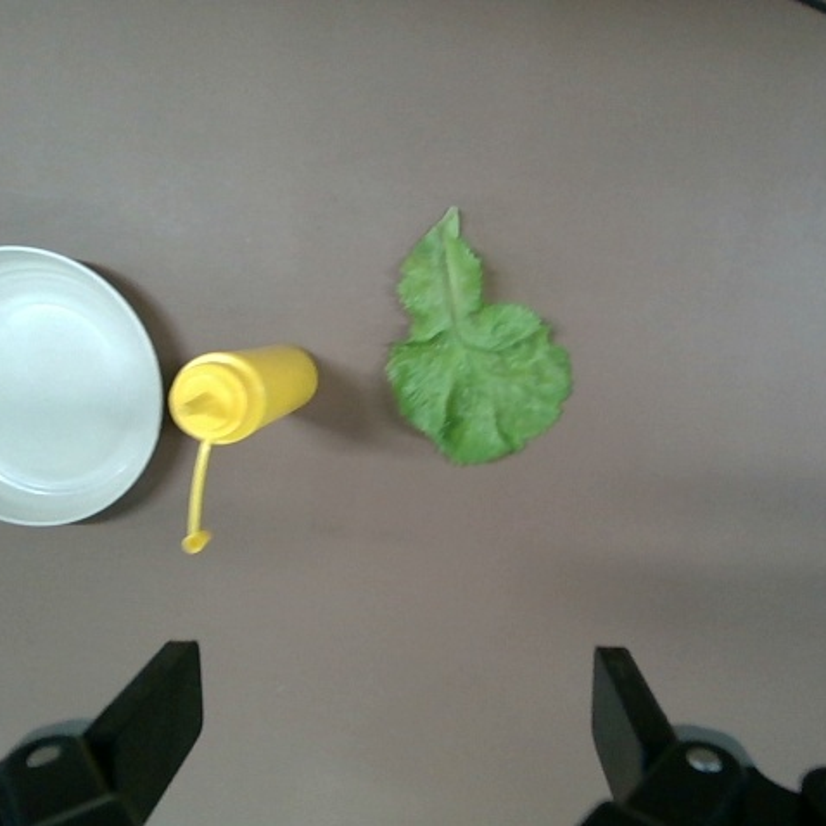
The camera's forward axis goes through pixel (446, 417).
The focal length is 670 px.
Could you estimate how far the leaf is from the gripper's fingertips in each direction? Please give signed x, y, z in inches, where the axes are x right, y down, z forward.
(1.3, -3.5, 11.6)
